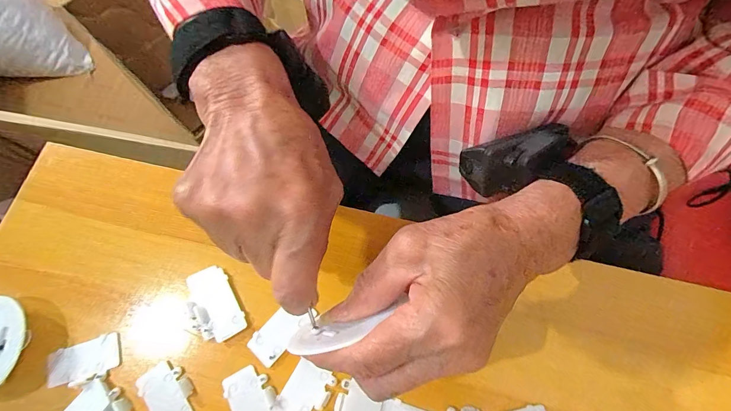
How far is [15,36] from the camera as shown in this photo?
81.3 cm

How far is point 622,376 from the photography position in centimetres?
23.0

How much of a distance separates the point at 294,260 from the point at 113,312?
7.04 inches

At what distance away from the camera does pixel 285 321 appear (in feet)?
0.811

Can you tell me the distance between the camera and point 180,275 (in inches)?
10.20

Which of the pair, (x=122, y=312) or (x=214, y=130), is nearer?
(x=214, y=130)

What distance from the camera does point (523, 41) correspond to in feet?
0.663

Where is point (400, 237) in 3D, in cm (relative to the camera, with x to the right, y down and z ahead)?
(1.8, 1.6, 17.9)

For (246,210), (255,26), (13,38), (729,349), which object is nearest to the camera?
(246,210)

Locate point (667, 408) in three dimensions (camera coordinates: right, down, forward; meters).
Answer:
(0.190, 0.128, 0.223)

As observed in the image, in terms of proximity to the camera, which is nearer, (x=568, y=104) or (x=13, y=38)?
(x=568, y=104)

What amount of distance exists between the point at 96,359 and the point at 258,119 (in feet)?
0.675

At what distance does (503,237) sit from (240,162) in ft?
0.434

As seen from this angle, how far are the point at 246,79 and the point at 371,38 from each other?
0.090 m

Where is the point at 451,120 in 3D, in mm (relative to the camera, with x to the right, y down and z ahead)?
(60, -59, 247)

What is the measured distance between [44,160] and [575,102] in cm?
40.4

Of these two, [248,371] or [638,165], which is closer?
[638,165]

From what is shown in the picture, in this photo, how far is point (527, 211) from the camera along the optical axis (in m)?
0.183

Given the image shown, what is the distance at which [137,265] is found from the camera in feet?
0.868

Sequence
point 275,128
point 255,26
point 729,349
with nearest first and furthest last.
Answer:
point 275,128 → point 255,26 → point 729,349

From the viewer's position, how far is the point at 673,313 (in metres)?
0.239

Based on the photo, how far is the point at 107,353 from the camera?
0.244 metres

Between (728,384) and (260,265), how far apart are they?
299 mm
